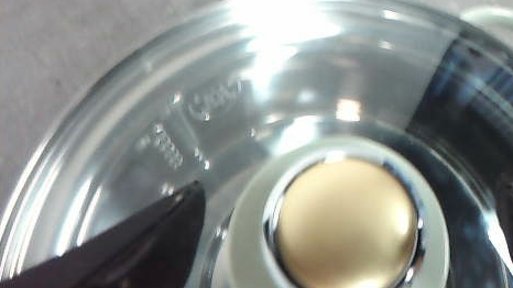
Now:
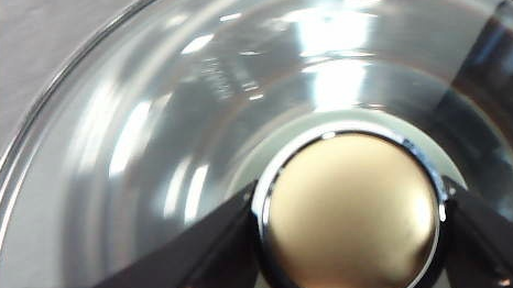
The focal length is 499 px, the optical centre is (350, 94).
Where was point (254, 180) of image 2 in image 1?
moved
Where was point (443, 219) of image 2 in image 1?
moved
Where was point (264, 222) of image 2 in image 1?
moved
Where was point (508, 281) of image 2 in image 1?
on the gripper
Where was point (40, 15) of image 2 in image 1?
out of view
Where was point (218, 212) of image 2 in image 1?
on the gripper
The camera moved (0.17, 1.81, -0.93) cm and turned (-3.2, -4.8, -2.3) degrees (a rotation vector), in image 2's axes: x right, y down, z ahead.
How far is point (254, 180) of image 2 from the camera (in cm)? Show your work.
Match in image 1: it moved, so can't triangulate
Estimated depth ≈ 12.6 cm
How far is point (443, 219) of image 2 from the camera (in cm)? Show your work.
Match in image 1: it moved, so can't triangulate
Estimated depth ≈ 11.1 cm
